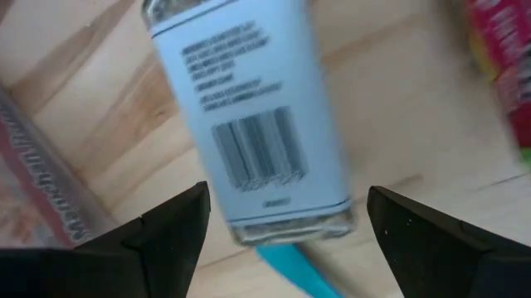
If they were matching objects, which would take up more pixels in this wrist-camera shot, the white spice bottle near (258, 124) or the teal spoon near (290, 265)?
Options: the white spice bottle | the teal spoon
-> the white spice bottle
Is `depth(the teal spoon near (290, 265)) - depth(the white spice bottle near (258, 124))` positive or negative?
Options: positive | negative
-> positive
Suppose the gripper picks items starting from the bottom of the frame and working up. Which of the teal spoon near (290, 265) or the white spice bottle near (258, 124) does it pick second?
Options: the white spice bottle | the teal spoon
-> the white spice bottle
